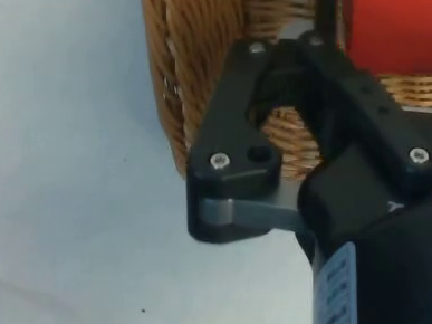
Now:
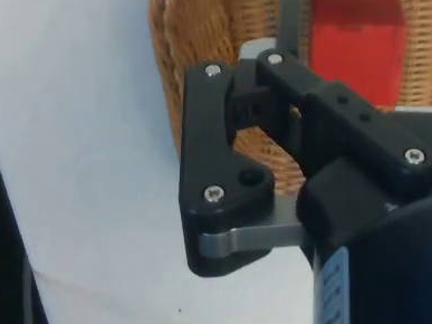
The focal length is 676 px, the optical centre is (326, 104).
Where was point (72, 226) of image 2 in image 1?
[8, 200]
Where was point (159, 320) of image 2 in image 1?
[115, 321]
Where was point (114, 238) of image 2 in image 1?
[63, 218]
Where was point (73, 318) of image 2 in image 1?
[7, 314]
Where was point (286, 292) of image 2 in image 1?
[276, 294]
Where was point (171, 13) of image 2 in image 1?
out of view
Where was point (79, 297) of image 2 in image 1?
[16, 289]
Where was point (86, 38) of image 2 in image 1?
out of view
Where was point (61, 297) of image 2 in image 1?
out of view
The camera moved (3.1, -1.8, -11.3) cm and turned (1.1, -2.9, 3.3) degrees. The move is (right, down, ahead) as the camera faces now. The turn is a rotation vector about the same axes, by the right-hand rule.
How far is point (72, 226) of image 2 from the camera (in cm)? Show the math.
Same point in image 1: (8, 200)
Lens distortion: small
Corrected for the turn = (8, 200) rotated by (-1.1, 2.9, -3.3) degrees = (54, 228)
Shift in x = 54 − 72 = -18 px
Pixels from centre = 54 − 326 = -272 px
Depth = (focal length × move right − pixels from centre × move ahead) ÷ shift = (676 × 3.1 − (-272) × (-11.3)) ÷ (-18) = (2095.6 − 3073.6) ÷ (-18) = -978 ÷ (-18) = 54.3 cm
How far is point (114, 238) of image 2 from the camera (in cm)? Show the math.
Same point in image 1: (63, 218)
Lens distortion: small
Corrected for the turn = (63, 218) rotated by (-1.1, 2.9, -3.3) degrees = (108, 243)
Shift in x = 108 − 114 = -6 px, too small to triangulate
Estimated depth ≈ 54.7 cm
